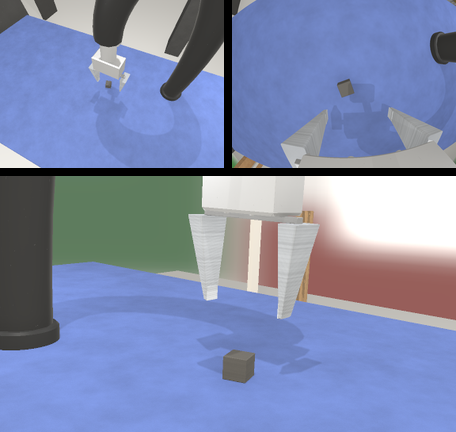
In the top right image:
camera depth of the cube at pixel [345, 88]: 7.6 in
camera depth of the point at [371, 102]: 8.8 in
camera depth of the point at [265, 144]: 10.4 in
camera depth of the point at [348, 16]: 7.4 in
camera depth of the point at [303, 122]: 9.3 in
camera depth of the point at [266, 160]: 11.4 in
